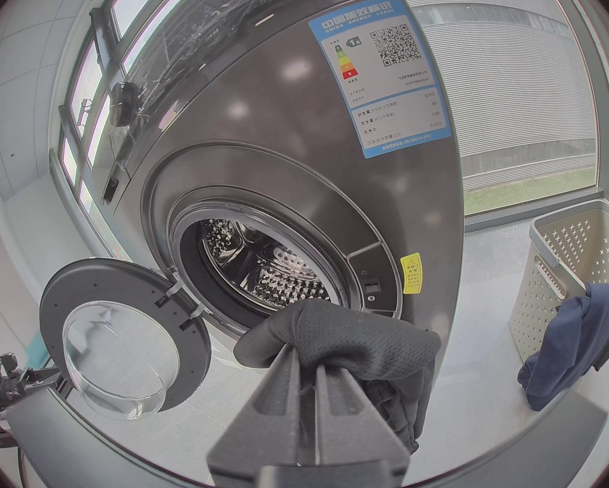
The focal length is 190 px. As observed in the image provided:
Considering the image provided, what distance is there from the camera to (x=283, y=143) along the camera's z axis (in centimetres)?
14.1

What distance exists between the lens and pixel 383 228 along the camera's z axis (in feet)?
0.519

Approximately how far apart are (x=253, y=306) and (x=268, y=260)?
0.237m

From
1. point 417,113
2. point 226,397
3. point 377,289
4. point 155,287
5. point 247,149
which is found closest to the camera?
point 417,113

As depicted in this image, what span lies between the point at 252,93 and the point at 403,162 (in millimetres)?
127

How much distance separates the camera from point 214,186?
7.78 inches

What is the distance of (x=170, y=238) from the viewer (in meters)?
0.274

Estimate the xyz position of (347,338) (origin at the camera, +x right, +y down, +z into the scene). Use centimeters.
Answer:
(1.9, 4.1, 7.5)

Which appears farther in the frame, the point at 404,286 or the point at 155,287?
the point at 155,287

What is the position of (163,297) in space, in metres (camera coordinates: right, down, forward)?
(-0.294, 0.112, 0.329)

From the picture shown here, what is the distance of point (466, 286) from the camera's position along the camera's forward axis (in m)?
0.573

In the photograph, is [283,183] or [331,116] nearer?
[331,116]

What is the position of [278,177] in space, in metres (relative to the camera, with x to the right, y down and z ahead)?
(-0.023, -0.060, 0.166)

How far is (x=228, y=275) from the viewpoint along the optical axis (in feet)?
1.457

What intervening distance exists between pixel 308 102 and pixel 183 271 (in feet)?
1.169

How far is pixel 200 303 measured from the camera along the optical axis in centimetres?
39.7

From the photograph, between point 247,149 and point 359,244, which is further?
point 359,244

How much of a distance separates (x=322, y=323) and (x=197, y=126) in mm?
197

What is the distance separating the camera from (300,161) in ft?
0.483

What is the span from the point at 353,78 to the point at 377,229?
121mm

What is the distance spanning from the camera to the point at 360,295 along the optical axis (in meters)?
0.224

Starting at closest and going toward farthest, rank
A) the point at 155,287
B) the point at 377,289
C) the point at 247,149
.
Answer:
1. the point at 247,149
2. the point at 377,289
3. the point at 155,287

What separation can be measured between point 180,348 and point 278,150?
47.3 cm
